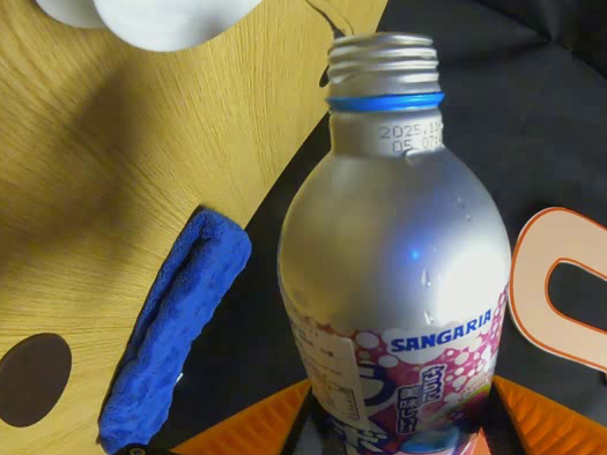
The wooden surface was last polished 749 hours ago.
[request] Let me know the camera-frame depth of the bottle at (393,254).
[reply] 7.1 centimetres
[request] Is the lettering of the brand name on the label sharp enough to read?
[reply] Yes, the brand name is clear enough to read.
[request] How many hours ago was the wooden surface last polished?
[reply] It was last polished 749 hours ago.
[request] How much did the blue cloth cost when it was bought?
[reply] The photo can't show what the blue cloth cost.
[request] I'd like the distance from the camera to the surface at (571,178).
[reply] 56.2 centimetres
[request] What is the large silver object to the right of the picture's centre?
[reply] It is a metal drink bottle with its cap off.
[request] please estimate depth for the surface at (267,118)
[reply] 41.2 centimetres
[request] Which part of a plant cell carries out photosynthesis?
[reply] The chloroplast carries out photosynthesis.
